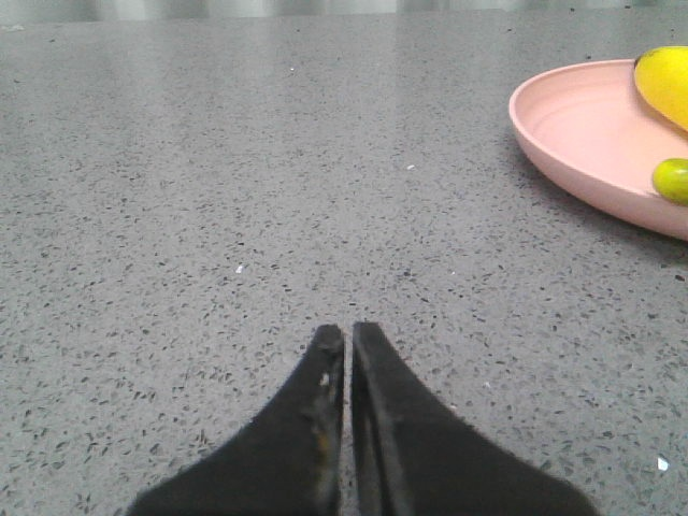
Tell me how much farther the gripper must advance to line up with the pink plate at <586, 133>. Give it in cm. 21.7 centimeters.
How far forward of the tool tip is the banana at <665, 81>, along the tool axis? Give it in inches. 8.4 inches more.
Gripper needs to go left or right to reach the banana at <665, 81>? Right, no doubt.
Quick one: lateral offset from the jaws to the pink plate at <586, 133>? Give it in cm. Just about 14.6 centimeters right.
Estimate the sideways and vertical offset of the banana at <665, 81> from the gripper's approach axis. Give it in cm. Move the gripper 18.5 centimeters right and 4.8 centimeters up.
